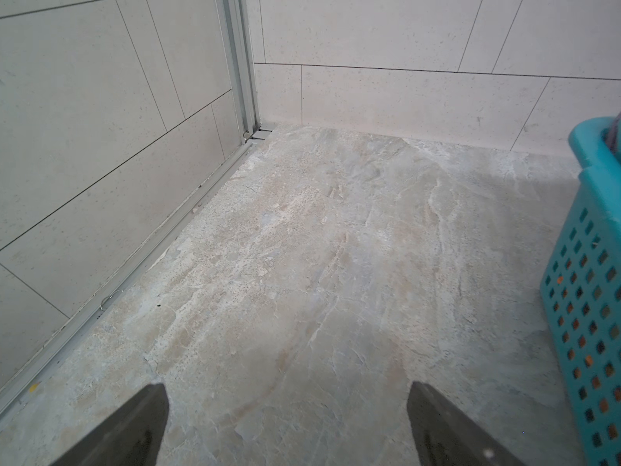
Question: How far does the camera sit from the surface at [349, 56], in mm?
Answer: about 396 mm

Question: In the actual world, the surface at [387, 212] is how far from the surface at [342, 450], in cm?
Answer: about 19.7 cm

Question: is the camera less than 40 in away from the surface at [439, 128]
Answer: yes

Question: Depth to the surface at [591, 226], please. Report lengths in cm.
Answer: about 15.9 cm

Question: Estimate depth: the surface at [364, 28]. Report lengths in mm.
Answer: about 370 mm

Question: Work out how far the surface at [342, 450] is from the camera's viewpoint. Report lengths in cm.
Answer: about 14.8 cm

